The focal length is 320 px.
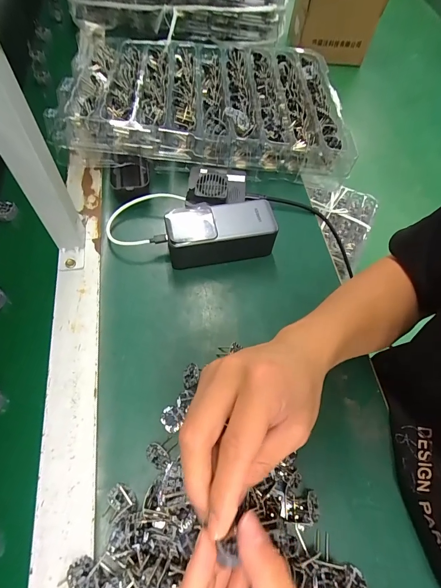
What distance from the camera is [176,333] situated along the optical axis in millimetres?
371

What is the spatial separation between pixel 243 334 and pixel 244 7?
582mm

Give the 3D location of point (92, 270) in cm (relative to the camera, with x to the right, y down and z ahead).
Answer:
(-15.5, -2.9, 39.3)

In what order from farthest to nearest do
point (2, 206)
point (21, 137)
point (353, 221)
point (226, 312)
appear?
1. point (353, 221)
2. point (2, 206)
3. point (226, 312)
4. point (21, 137)

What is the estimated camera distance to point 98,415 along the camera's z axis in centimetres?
31.9

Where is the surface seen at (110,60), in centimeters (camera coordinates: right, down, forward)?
(-17.4, -36.7, 51.1)

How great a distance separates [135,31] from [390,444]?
0.801 metres

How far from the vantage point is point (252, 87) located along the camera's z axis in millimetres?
496

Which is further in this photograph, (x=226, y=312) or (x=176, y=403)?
(x=226, y=312)

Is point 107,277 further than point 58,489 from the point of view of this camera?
Yes

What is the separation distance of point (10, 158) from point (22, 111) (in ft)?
0.135

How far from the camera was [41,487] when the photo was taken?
28.8cm

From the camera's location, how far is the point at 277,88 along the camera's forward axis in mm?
520

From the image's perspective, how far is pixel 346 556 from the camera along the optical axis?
28.0cm

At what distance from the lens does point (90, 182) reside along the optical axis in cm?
45.5

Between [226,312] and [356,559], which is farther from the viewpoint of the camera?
[226,312]

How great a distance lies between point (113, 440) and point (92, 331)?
0.116 meters

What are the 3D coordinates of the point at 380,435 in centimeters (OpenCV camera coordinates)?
(16.2, 14.4, 32.9)

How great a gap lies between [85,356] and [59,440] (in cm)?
8.2

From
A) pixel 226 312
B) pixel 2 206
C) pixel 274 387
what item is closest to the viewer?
pixel 274 387

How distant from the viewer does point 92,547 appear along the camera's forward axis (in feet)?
0.887

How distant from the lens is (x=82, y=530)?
0.275 meters

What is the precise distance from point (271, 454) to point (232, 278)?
0.786 feet
